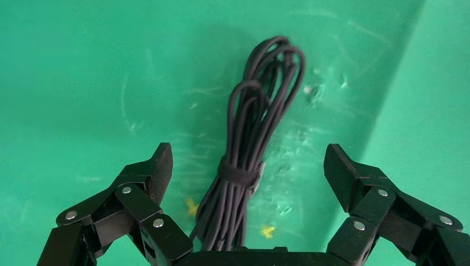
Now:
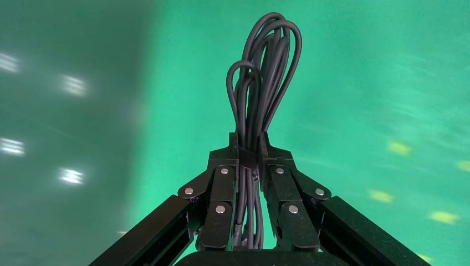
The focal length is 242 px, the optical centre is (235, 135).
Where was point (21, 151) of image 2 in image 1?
out of view
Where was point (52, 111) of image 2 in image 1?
out of view
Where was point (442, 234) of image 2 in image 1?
out of view
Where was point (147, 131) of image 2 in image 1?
out of view
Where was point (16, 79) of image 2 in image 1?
out of view
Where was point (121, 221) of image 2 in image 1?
out of view
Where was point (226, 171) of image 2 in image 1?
on the gripper
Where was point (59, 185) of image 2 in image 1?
out of view
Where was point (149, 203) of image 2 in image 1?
out of view
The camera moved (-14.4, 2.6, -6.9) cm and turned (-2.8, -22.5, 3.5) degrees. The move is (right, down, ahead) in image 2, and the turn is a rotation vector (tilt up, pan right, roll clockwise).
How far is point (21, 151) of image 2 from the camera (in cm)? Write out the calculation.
In image 1: out of view, so can't triangulate
Estimated depth ≈ 44.3 cm
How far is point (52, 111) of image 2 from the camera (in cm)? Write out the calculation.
In image 1: out of view, so can't triangulate
Estimated depth ≈ 39.0 cm
